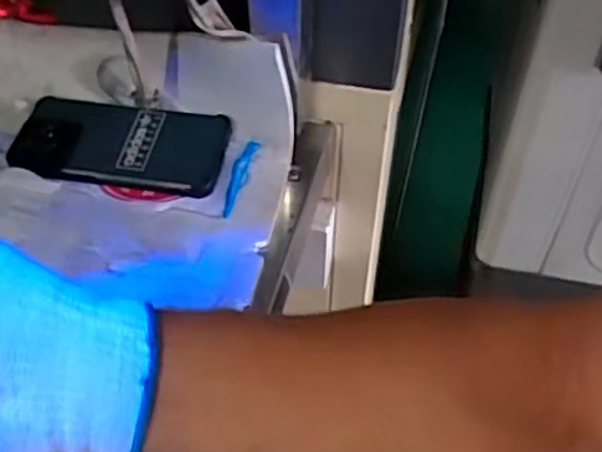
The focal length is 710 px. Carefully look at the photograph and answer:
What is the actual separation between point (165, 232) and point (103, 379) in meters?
0.244

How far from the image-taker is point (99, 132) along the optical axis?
1.862 feet

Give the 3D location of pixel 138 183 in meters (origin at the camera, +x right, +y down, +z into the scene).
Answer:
(-0.123, -0.032, 0.534)

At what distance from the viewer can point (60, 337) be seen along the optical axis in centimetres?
26.6

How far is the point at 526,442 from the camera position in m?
0.344

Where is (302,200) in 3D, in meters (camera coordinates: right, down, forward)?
(0.001, -0.020, 0.572)

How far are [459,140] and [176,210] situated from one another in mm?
794

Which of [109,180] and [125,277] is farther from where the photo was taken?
[109,180]

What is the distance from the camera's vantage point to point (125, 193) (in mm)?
536

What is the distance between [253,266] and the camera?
1.659 ft

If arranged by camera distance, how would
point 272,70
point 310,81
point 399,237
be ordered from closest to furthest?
1. point 272,70
2. point 310,81
3. point 399,237

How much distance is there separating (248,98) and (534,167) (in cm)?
30.6

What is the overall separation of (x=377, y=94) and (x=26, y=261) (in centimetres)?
36.6

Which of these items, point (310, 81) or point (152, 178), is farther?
point (310, 81)

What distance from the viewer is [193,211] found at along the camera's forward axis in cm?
52.8

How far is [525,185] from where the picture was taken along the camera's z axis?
72.1cm

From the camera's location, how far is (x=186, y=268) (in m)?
0.490

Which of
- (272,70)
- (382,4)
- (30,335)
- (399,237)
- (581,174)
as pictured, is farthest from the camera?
(399,237)

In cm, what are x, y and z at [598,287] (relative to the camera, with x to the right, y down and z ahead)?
(32.1, 6.6, 78.5)

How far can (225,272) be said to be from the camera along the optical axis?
1.634ft

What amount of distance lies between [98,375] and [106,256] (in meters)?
0.228

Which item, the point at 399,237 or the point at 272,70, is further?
the point at 399,237
